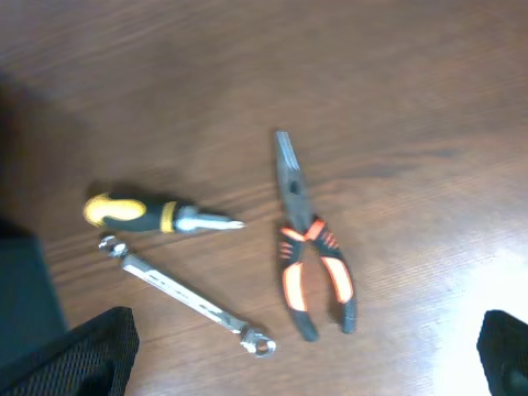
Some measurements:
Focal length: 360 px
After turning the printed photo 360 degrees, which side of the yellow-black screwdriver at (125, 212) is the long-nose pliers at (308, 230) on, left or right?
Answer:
right
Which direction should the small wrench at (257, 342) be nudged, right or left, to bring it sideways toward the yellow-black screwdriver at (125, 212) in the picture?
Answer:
left
